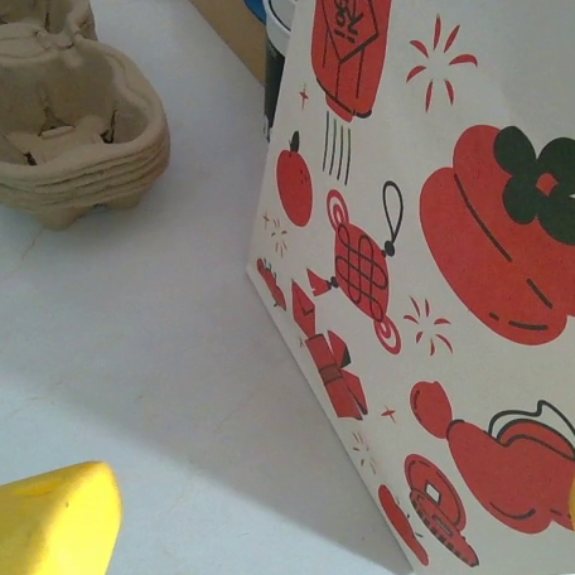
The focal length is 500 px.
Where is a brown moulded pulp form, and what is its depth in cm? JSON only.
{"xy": [56, 122], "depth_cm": 30.9}
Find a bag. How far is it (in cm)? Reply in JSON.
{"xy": [493, 267], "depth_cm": 13.7}
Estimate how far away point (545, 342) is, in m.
0.130
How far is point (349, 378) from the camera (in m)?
0.237
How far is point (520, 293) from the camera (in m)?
0.132
